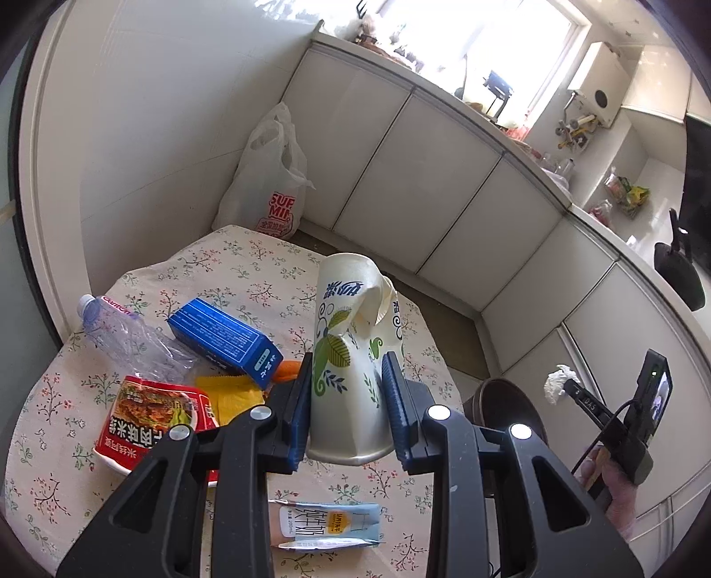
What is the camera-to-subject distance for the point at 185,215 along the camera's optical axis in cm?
64.3

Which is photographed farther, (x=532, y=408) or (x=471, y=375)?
(x=471, y=375)

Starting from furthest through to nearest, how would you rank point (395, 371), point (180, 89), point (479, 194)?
1. point (479, 194)
2. point (180, 89)
3. point (395, 371)

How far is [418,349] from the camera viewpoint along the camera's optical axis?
515 millimetres

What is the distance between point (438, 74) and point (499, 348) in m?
1.43

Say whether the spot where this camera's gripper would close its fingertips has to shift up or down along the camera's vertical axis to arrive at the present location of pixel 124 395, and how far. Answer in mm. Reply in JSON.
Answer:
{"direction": "down", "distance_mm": 49}

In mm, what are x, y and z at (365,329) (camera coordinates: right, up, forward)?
(6, -14, 109)

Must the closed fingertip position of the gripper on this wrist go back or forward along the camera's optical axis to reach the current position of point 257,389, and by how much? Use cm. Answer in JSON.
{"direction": "forward", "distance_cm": 14.9}

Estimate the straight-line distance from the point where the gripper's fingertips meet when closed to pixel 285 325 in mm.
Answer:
292

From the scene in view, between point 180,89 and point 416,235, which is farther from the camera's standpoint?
point 416,235

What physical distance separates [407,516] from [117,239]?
0.67m

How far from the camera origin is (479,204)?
37.05 inches

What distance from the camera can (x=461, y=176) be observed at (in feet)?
2.92

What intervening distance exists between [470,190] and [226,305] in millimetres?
931

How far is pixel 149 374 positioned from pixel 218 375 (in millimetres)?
88

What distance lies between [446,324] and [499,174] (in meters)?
0.67

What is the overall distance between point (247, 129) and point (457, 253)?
3.030ft

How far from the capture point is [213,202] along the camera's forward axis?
778 millimetres

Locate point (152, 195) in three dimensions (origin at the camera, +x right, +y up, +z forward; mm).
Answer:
(-423, 212, 447)

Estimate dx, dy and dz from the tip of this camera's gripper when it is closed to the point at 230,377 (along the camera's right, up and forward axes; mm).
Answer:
(-134, -58, 146)

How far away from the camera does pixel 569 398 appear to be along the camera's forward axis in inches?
23.25

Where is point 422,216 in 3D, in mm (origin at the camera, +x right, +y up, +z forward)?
(281, 302, 1006)

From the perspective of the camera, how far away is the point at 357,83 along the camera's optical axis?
733mm

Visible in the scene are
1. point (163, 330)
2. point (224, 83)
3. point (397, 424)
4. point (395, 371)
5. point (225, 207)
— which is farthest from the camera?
point (225, 207)

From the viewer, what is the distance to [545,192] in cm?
85.0

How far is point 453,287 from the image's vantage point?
1.19m
